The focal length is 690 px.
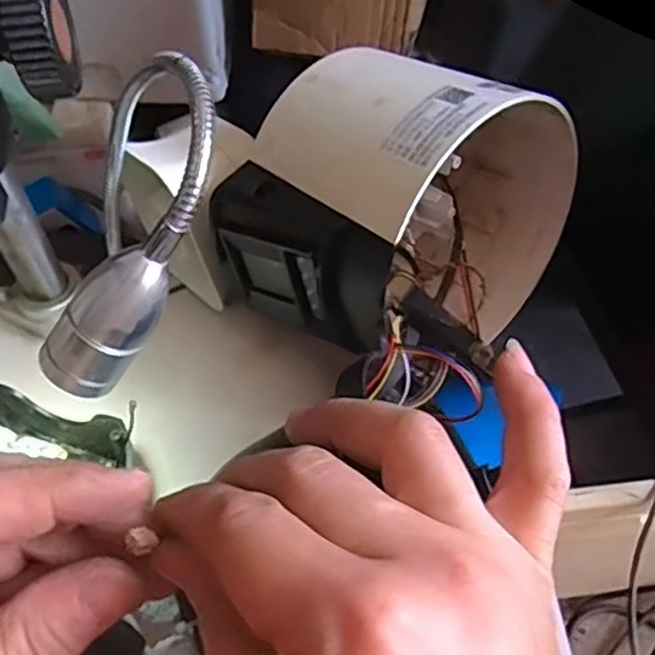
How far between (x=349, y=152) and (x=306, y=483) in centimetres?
16.9

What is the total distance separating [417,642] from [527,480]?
63 millimetres

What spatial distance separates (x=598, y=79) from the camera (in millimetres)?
983

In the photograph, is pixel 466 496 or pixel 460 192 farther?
pixel 460 192

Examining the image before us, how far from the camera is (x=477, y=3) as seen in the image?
2.938ft

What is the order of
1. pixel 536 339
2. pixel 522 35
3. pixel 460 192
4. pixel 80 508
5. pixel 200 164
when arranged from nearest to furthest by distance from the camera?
pixel 80 508 < pixel 200 164 < pixel 460 192 < pixel 536 339 < pixel 522 35

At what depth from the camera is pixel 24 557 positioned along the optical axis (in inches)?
7.70

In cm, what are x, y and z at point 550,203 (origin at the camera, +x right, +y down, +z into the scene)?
(11.9, -6.6, 36.7)

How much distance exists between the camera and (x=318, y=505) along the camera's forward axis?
16.5cm

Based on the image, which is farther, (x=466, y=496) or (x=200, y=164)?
(x=200, y=164)

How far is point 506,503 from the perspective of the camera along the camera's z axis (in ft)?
0.601

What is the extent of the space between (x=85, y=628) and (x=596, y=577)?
0.692 m

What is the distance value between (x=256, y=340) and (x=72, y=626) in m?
0.239

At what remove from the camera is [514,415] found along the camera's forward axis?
0.630 feet

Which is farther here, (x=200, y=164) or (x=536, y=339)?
(x=536, y=339)

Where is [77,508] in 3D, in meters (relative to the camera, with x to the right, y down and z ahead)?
(-0.062, 0.045, 0.171)

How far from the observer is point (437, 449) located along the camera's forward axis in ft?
0.582

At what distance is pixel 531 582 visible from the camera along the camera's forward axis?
0.168m

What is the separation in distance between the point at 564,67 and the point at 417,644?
1.027 meters

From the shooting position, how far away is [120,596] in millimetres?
182

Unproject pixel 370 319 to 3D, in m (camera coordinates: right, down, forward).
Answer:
(0.019, -0.003, 0.296)

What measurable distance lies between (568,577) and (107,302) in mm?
670

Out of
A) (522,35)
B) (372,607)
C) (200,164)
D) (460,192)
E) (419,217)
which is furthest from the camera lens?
(522,35)
